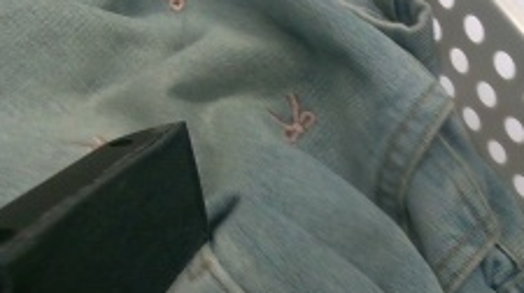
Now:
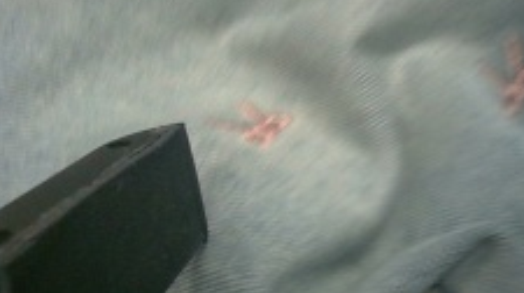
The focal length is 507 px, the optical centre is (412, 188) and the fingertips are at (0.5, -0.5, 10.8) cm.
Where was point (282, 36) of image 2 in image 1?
[130, 93]
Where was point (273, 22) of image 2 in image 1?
[127, 86]
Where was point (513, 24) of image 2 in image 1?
[290, 85]
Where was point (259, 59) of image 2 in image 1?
[116, 111]
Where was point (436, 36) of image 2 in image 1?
[237, 91]
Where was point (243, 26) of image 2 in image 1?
[108, 91]
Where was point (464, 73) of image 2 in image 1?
[258, 116]
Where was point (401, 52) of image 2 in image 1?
[212, 102]
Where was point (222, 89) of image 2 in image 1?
[86, 129]
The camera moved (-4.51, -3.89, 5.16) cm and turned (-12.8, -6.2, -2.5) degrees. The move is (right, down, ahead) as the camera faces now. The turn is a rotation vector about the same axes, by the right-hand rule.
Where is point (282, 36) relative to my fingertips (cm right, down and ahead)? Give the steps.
Same point in image 1: (130, 93)
Lens distortion: small
Without the rotation = (130, 93) rotated by (12.8, 6.2, 2.5) degrees = (188, -34)
Parallax in x = 188 − 282 = -94 px
Pixels from centre = 188 − 412 = -224 px
Depth = (focal length × move right − pixels from centre × move ahead) / parallax = (507 × (-4.51) − (-224) × 5.16) / (-94) = (-2286.57 − (-1155.84)) / (-94) = -1130.73 / (-94) = 12.0 cm
Right of the camera = (x − centre x) × depth / focal length = (282 − 412) × 12.0 / 507 = -3.1 cm
Down from the camera = (y − centre y) × depth / focal length = (36 − 188) × 12.0 / 507 = -3.6 cm
Offset = (right, down, depth) − fingertips = (-3.1, -3.6, 12.0) − (0.5, -0.5, 10.8) = (-3.6, -3.1, 1.2) cm
Between the fingers? no
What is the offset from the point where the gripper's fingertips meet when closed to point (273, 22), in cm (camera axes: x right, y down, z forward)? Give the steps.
Same point in image 1: (127, 86)
Lens distortion: small
Without the rotation = (127, 86) rotated by (12.8, 6.2, 2.5) degrees = (185, -42)
Parallax in x = 185 − 273 = -88 px
Pixels from centre = 185 − 412 = -227 px
Depth = (focal length × move right − pixels from centre × move ahead) / parallax = (507 × (-4.51) − (-227) × 5.16) / (-88) = (-2286.57 − (-1171.32)) / (-88) = -1115.25 / (-88) = 12.7 cm
Right of the camera = (x − centre x) × depth / focal length = (273 − 412) × 12.7 / 507 = -3.5 cm
Down from the camera = (y − centre y) × depth / focal length = (22 − 188) × 12.7 / 507 = -4.2 cm
Offset = (right, down, depth) − fingertips = (-3.5, -4.2, 12.7) − (0.5, -0.5, 10.8) = (-4.0, -3.7, 1.9) cm
Between the fingers? no
